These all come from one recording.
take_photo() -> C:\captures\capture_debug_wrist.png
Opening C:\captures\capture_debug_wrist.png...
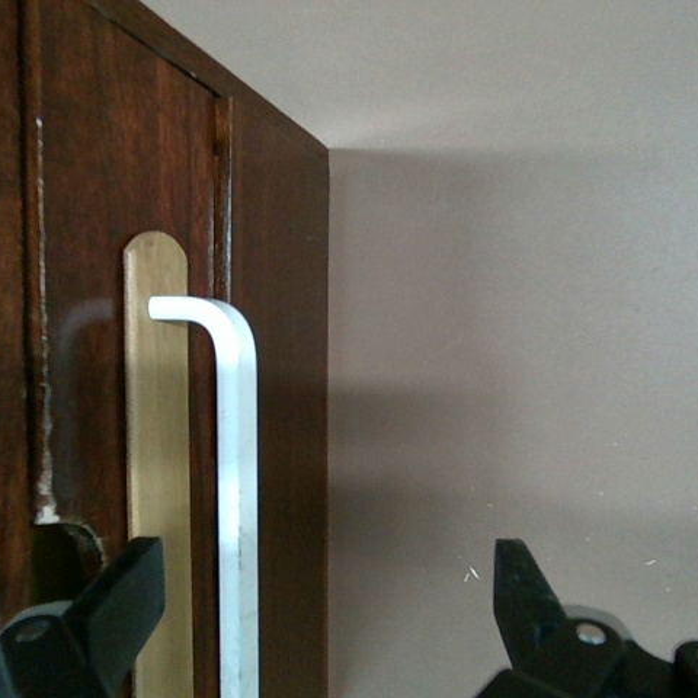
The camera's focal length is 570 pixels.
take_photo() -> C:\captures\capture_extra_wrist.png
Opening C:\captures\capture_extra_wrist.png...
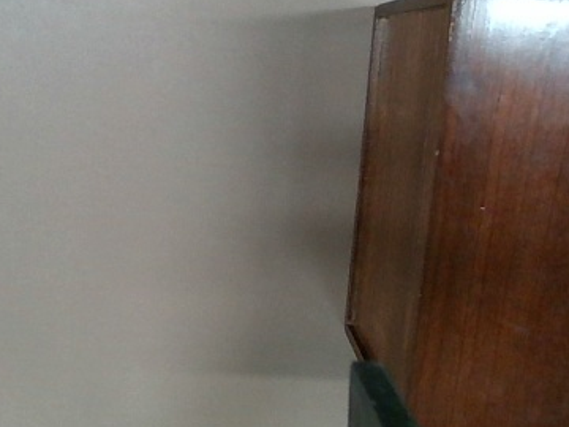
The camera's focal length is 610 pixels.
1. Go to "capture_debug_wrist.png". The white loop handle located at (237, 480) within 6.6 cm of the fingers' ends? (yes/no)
Yes.
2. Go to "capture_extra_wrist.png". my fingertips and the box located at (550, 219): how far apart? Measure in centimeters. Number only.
37.0
